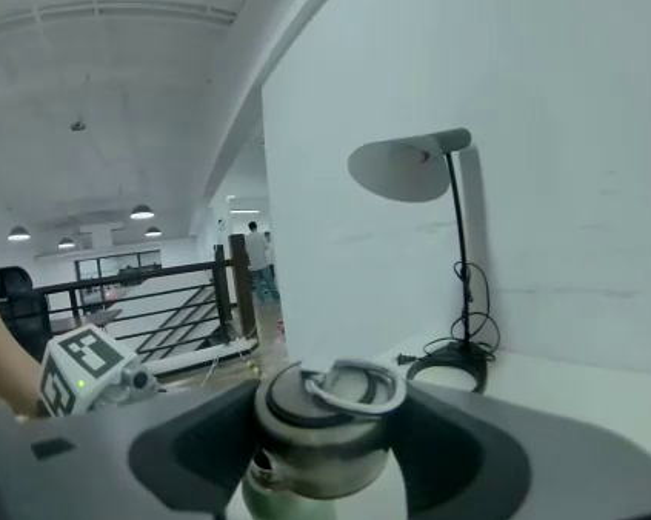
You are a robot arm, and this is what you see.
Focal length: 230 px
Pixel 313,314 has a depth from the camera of 43 inches.
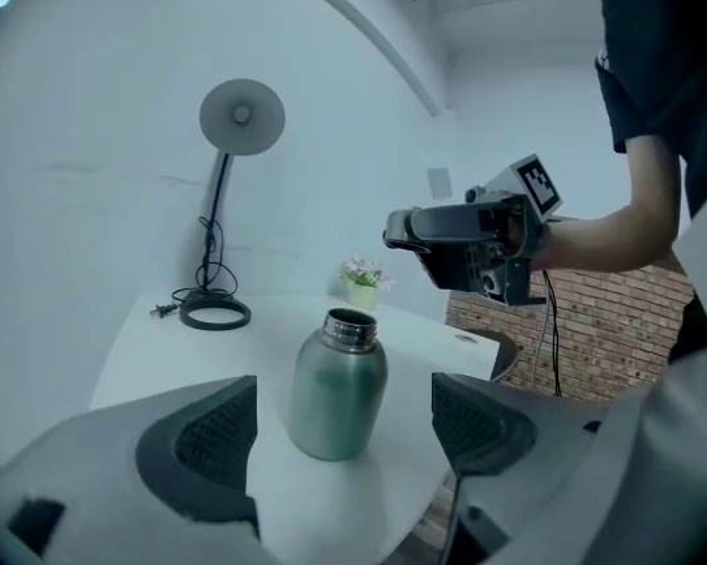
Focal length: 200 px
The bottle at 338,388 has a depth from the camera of 5 inches.
